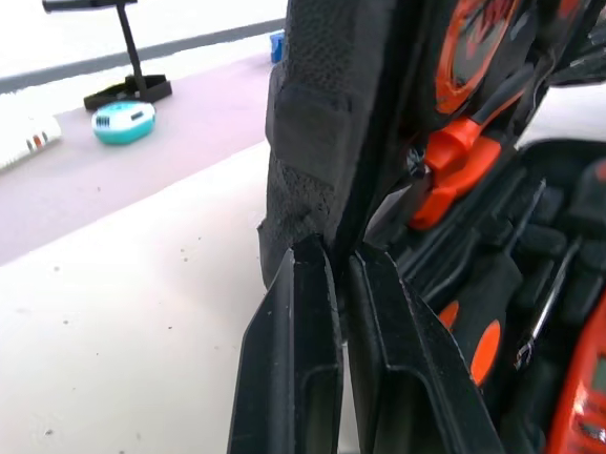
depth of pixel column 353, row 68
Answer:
That's 0.075 m.
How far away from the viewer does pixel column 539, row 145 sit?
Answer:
Roughly 0.233 m.
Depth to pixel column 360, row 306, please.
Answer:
The camera is 0.071 m from pixel column 360, row 306.
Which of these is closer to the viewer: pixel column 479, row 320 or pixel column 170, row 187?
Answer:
It's pixel column 479, row 320.
